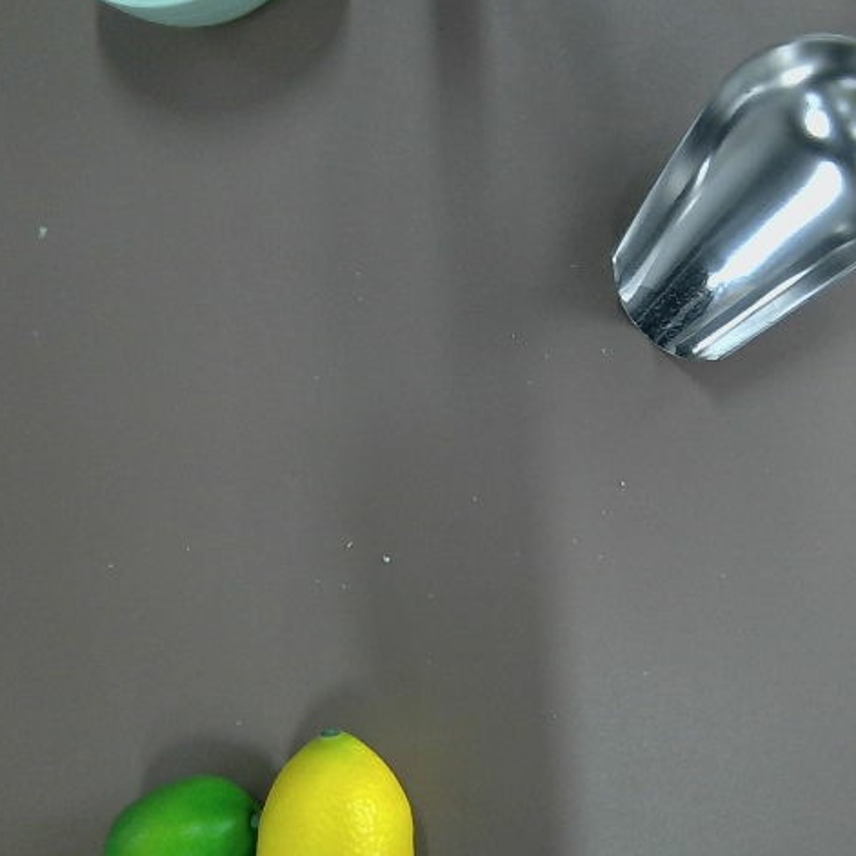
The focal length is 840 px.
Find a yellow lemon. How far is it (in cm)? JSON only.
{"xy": [337, 802], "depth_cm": 34.7}
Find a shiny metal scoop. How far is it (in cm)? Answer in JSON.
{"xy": [798, 173], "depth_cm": 36.5}
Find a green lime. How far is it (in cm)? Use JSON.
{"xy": [200, 815], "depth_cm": 36.7}
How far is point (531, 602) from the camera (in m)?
0.39
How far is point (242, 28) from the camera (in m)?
0.43
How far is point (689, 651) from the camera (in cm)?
38.3
